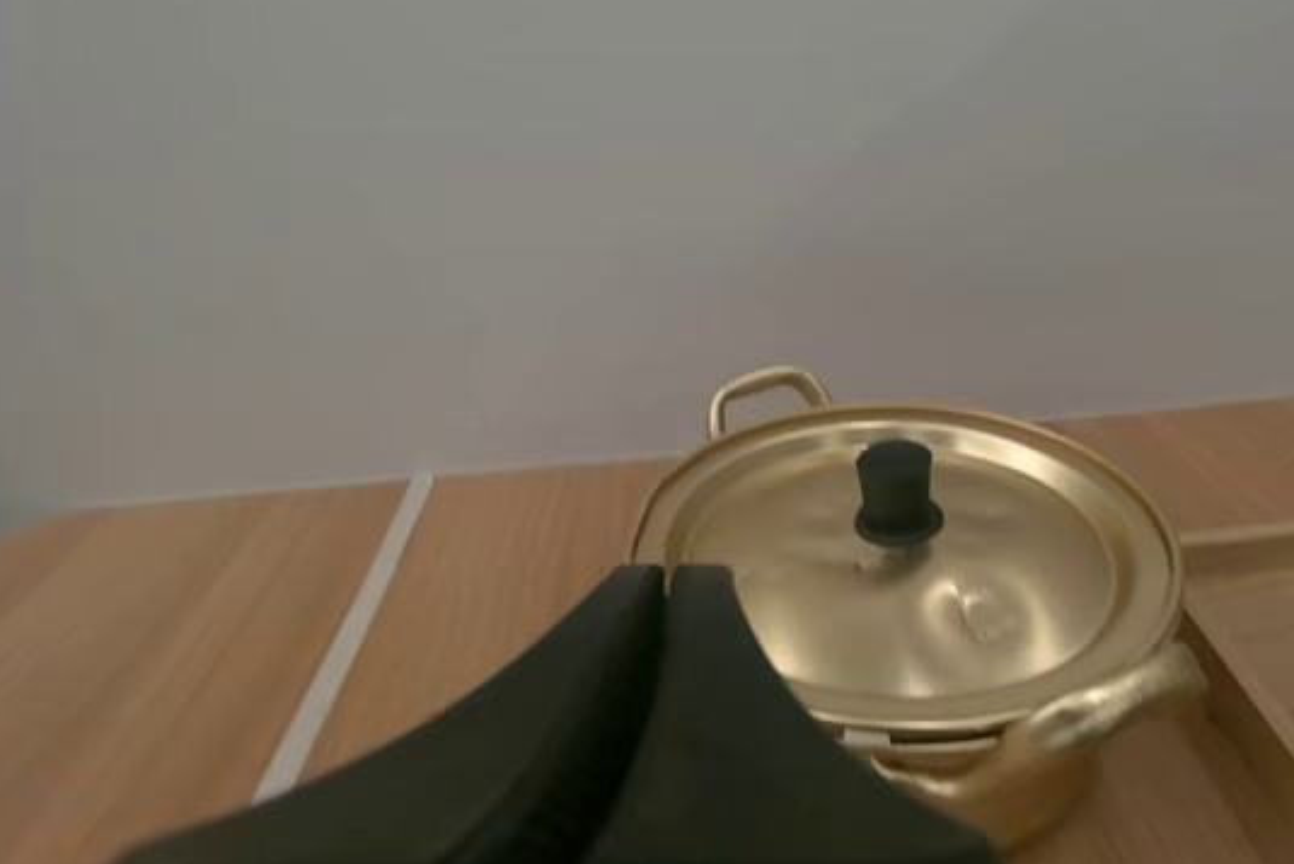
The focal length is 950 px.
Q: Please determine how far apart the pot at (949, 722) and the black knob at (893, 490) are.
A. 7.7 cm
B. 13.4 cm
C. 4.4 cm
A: A.
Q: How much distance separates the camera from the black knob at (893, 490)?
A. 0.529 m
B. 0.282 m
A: B.
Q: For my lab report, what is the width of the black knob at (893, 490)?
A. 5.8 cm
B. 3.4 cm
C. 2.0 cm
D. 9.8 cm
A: C.
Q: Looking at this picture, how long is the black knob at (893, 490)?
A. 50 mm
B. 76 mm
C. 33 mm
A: C.
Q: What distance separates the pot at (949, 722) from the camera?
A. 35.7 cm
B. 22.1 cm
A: B.
